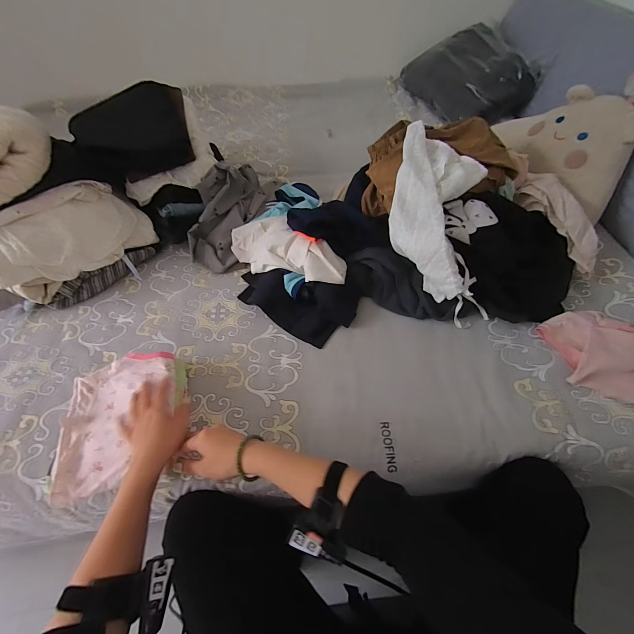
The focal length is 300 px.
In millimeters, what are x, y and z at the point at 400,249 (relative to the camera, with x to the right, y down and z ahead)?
(176, -140, 635)

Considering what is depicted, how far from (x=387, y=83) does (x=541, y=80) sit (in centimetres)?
56.7

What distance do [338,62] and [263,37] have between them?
40.5cm

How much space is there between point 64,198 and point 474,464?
1009mm

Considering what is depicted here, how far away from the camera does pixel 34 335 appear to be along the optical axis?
2.321ft

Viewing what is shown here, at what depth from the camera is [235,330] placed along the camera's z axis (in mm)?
694

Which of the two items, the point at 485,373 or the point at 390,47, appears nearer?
the point at 485,373

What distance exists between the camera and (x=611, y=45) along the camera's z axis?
0.797 meters

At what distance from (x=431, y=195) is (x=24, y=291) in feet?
2.978

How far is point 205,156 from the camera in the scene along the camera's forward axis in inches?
32.44

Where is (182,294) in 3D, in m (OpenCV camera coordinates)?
(-0.336, -0.055, 0.755)

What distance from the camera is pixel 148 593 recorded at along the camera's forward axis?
338mm

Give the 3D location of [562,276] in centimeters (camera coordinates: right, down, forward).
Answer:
(54.0, -8.9, 66.6)

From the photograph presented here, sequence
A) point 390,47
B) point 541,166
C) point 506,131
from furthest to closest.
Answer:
point 390,47 → point 506,131 → point 541,166

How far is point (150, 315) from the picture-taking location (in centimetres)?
72.4

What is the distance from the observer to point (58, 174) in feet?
2.284

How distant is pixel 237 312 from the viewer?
0.723m

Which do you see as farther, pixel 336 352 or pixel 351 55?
pixel 351 55

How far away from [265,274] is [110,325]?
38.4 cm

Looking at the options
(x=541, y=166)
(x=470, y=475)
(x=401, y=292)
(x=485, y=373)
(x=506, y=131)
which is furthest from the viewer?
(x=506, y=131)

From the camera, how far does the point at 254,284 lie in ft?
2.498

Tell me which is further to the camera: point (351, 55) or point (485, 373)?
point (351, 55)

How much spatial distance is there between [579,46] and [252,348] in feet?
4.173
